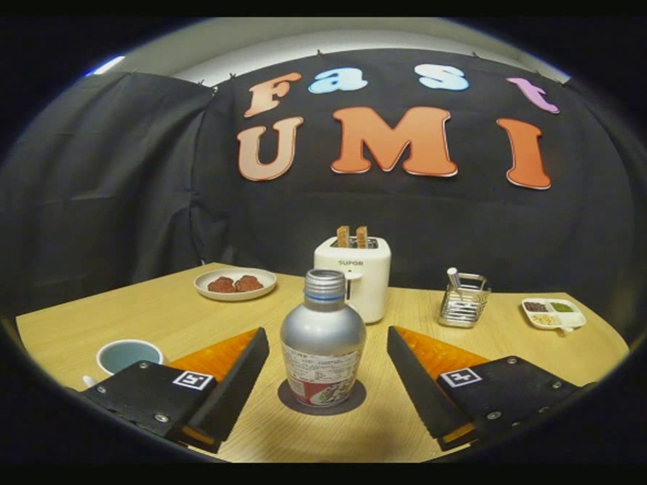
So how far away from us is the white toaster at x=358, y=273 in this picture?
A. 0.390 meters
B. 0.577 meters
A
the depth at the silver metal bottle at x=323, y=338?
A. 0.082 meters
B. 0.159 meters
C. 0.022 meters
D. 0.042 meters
B
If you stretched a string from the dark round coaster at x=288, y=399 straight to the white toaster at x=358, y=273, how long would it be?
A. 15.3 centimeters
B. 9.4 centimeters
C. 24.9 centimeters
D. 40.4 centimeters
C
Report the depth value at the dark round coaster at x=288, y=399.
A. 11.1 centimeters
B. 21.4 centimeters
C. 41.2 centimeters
B
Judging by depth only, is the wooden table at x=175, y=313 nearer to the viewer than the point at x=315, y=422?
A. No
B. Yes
A
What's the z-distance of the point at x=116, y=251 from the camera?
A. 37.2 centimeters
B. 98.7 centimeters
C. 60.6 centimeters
C
